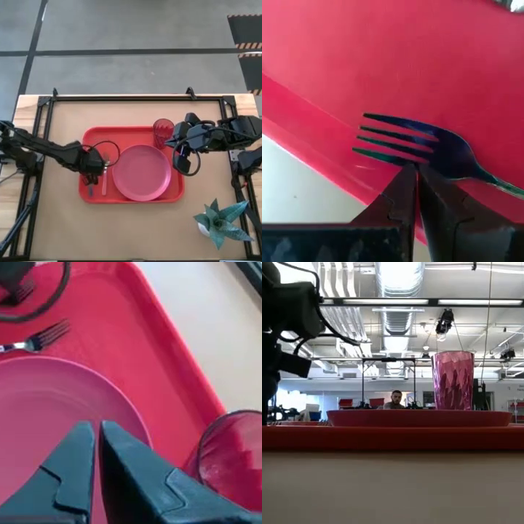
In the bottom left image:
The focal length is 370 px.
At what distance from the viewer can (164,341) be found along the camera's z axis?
49.4 cm

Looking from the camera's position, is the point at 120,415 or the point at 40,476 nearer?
the point at 40,476

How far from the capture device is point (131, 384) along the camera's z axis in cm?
46.5

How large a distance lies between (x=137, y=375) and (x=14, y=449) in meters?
0.176

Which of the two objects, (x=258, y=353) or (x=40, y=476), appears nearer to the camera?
(x=40, y=476)

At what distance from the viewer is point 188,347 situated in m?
0.502

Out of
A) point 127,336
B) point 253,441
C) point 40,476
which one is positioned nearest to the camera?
point 40,476

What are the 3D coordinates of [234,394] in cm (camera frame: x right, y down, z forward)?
(12.3, 0.2, 48.2)

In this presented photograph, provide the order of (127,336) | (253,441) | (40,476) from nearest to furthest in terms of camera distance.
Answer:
(40,476) < (253,441) < (127,336)

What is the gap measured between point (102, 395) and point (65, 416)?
50 mm

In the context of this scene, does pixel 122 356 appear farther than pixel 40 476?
Yes

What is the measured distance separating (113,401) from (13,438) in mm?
120

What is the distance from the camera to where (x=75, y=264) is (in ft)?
1.719

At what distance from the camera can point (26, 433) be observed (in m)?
0.408

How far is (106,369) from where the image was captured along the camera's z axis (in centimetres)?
46.9

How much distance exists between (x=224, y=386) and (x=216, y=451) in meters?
0.180

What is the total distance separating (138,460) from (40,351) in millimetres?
404

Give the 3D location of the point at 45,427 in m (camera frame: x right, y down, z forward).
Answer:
(-0.098, 0.039, 0.413)

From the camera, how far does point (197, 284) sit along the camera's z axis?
1.821ft

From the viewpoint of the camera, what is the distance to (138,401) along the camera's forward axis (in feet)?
1.496

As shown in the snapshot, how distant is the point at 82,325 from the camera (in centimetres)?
49.3

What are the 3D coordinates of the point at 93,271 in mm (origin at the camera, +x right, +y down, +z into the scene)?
(-55, -177, 535)

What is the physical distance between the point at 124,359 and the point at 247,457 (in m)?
0.215
